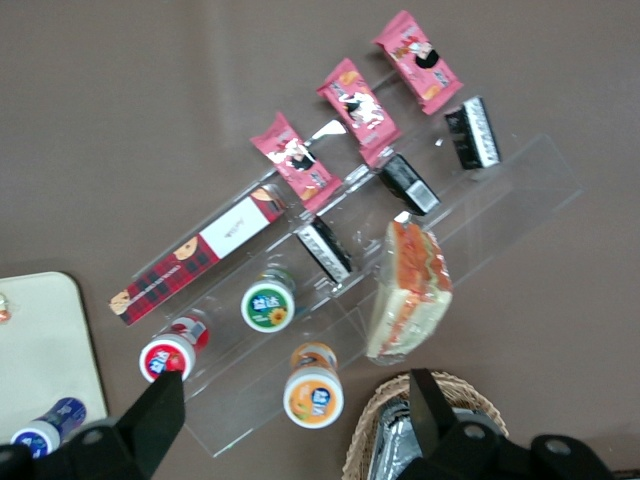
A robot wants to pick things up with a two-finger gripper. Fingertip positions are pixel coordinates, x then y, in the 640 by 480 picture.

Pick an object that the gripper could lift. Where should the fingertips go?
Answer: [[240, 285], [302, 313]]

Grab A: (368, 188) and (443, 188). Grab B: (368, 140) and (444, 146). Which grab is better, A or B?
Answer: A

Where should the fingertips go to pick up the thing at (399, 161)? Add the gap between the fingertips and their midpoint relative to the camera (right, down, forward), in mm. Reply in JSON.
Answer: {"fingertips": [[387, 201], [421, 171]], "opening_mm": 52, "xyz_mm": [92, -63, 447]}

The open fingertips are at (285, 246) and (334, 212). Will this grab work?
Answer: Yes

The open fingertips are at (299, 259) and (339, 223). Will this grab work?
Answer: Yes

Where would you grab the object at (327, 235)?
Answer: [[307, 261], [339, 231]]

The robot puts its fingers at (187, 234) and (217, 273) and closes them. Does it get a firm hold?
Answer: Yes

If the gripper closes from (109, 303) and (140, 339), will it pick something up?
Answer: No

